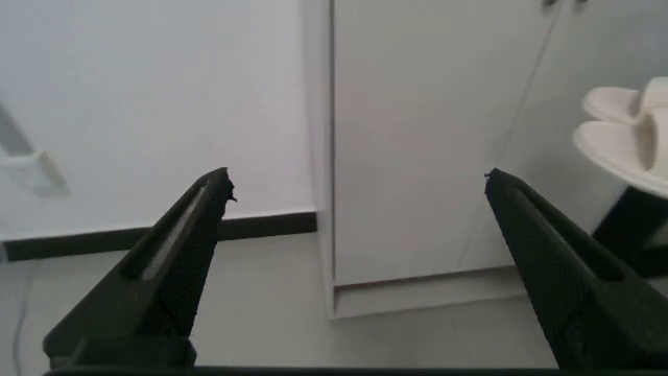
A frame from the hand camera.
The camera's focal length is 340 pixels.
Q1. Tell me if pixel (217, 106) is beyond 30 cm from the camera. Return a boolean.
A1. True

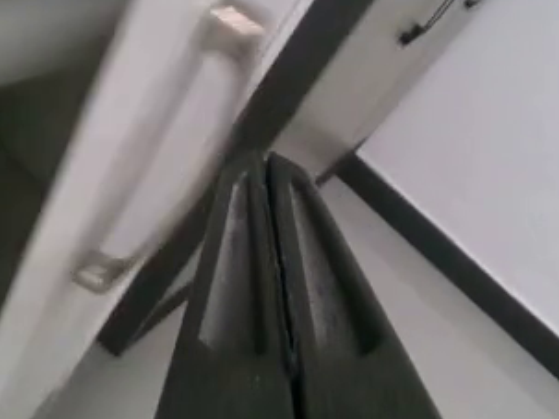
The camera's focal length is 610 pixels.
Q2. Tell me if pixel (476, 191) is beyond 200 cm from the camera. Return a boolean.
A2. False

